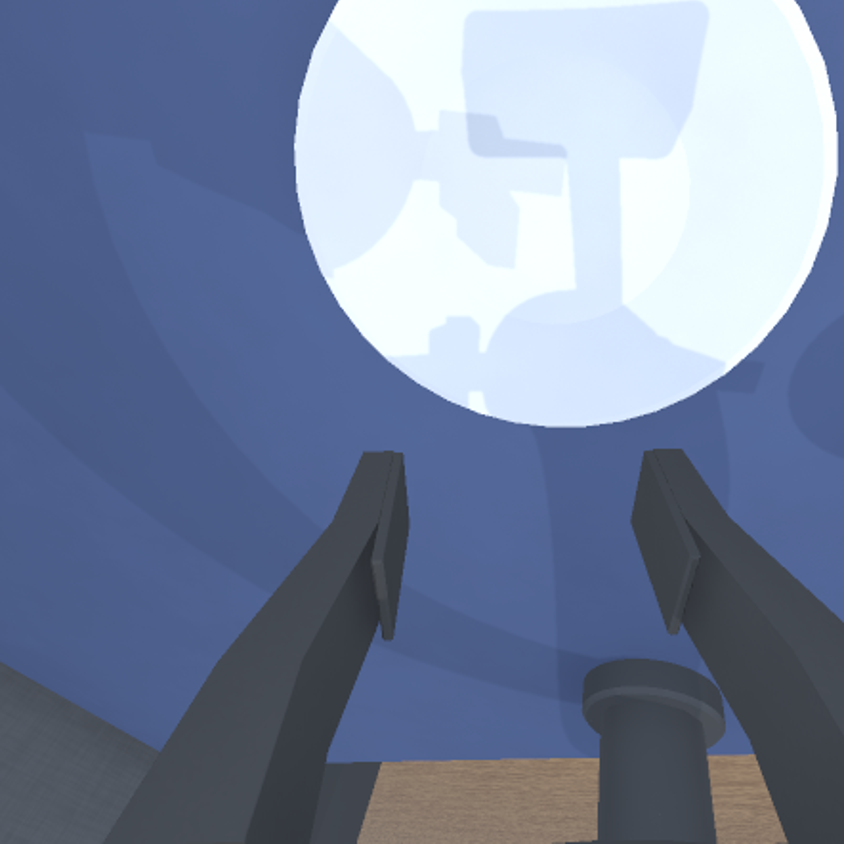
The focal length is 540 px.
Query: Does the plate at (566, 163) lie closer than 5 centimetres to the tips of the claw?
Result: No.
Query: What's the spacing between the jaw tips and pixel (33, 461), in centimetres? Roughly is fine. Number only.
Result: 37
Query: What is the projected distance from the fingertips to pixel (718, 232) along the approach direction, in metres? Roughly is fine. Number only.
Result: 0.07
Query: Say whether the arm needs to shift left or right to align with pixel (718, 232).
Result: right
